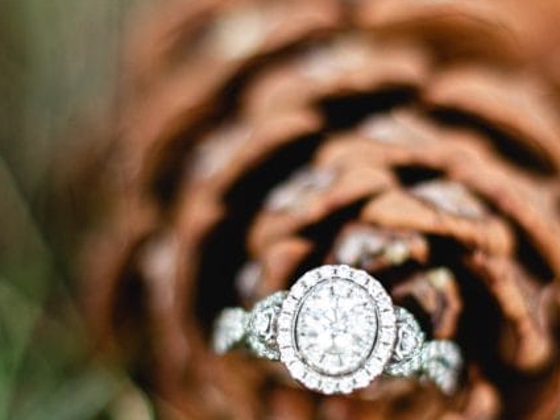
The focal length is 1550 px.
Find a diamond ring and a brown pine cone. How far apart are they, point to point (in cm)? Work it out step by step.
Diamond ring: pixel (336, 333), depth ~ 11.8 cm
Brown pine cone: pixel (390, 183), depth ~ 12.1 cm
Difference in the image plane ~ 1.2 cm
Depth difference = 12.1 - 11.8 = 0.3 cm
Total distance = sqrt(difference in the image plane**2 + depth difference**2) = sqrt(1.2**2 + 0.3**2) = 1.2 cm
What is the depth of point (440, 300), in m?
0.126
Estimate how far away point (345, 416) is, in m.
0.131
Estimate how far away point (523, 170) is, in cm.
12.1
